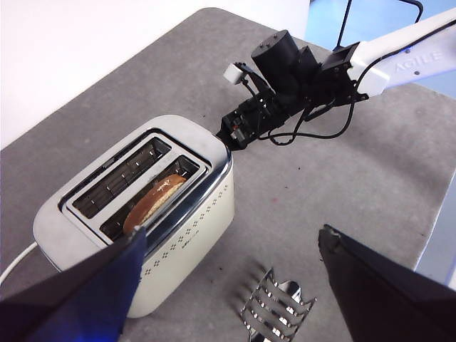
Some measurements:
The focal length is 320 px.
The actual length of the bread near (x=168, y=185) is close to 9.5 cm.
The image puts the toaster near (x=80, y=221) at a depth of 38.6 cm.
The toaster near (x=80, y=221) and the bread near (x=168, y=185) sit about 11.0 cm from each other.
